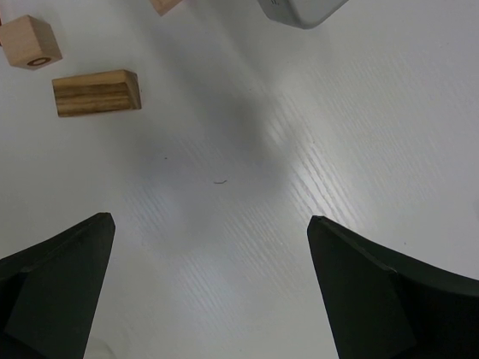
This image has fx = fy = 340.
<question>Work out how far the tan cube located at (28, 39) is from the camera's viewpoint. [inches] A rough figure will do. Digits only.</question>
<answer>10</answer>
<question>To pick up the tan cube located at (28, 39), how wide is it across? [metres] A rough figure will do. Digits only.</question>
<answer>0.04</answer>
